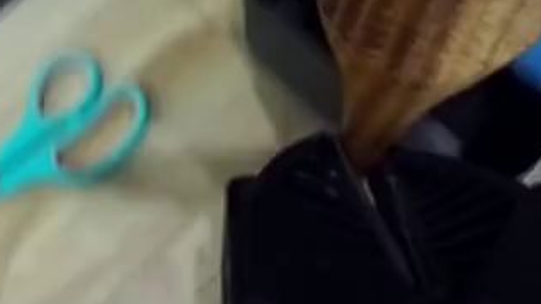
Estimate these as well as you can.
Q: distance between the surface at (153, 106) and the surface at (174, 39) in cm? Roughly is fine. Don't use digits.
Five centimetres.
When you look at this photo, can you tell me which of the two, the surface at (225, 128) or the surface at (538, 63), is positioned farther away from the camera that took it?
The surface at (225, 128).
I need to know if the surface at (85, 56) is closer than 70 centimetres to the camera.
Yes.
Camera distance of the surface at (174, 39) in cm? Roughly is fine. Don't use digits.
Thirty-nine centimetres.
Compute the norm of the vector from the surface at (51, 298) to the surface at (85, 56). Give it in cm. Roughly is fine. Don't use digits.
Fifteen centimetres.
